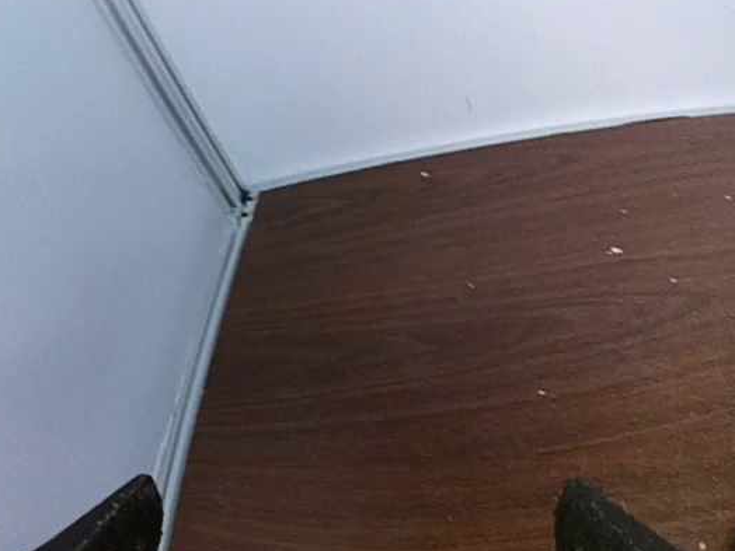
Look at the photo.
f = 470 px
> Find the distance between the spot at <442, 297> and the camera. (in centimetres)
38.1 centimetres, roughly.
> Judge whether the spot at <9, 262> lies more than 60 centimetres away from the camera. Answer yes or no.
no
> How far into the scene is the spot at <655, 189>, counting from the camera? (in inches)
That's 15.1 inches.
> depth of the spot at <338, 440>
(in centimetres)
32.5 centimetres, roughly.
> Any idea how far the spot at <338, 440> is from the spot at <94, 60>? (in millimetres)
About 409 millimetres.
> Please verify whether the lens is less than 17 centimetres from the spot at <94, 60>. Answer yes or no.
no
